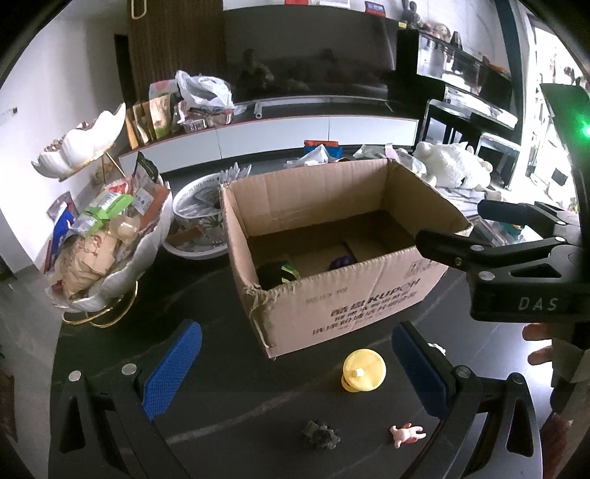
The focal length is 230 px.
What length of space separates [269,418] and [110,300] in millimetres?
241

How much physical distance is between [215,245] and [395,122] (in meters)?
1.409

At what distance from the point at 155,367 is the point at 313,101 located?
66.03 inches

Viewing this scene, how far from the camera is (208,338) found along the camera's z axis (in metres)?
0.269

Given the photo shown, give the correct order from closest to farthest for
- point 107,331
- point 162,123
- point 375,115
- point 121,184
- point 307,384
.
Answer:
1. point 307,384
2. point 107,331
3. point 121,184
4. point 162,123
5. point 375,115

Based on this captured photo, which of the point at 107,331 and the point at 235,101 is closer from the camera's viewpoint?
the point at 107,331

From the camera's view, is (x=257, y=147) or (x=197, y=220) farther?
(x=257, y=147)

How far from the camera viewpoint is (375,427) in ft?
0.617

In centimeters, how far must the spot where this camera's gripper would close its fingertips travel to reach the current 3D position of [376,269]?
7.3

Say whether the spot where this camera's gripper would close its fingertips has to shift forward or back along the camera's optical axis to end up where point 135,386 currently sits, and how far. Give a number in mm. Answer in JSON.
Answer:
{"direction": "back", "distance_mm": 75}

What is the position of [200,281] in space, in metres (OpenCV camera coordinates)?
(-0.149, 0.039, 0.332)

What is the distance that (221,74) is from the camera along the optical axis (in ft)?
3.363

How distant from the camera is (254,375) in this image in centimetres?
23.8

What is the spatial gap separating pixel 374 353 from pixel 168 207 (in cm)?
31.0

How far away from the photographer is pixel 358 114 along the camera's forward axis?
3.791 feet

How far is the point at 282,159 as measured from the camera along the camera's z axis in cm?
128.6

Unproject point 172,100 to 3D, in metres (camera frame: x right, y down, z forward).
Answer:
(-0.768, -0.969, 1.005)

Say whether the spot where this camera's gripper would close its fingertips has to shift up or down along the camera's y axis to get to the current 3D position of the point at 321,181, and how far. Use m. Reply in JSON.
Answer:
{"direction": "up", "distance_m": 0.123}

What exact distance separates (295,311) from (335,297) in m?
0.033

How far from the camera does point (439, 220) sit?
0.745 ft

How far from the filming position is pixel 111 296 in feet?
0.687

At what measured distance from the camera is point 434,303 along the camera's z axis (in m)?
0.290

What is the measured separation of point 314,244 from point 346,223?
0.059 m

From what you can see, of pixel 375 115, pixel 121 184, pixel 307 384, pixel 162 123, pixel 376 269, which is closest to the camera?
pixel 376 269

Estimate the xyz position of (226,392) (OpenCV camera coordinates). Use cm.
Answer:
(-8.1, 15.8, 22.2)

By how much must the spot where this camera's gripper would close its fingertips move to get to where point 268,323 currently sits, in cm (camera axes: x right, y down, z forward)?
(-2.1, 1.7, 4.0)
